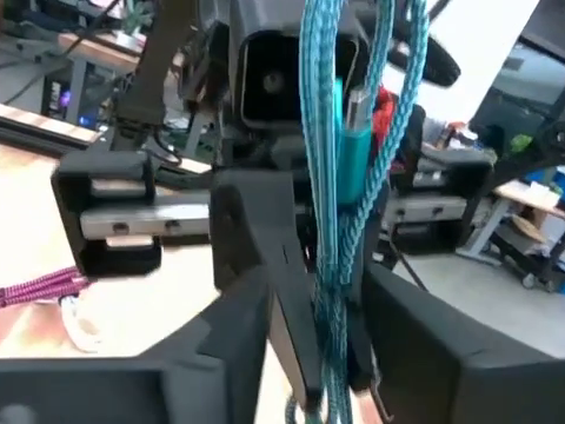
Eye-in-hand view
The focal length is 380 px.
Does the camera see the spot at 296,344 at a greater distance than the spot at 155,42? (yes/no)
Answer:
no
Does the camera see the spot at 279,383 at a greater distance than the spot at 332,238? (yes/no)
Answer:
yes
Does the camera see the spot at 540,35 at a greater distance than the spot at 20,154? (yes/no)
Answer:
yes
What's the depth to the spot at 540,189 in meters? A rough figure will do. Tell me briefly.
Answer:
Relative to the camera, the spot at 540,189 sits at a depth of 3.44 meters.
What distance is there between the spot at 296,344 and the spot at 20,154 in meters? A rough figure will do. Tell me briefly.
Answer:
The spot at 296,344 and the spot at 20,154 are 0.67 meters apart.
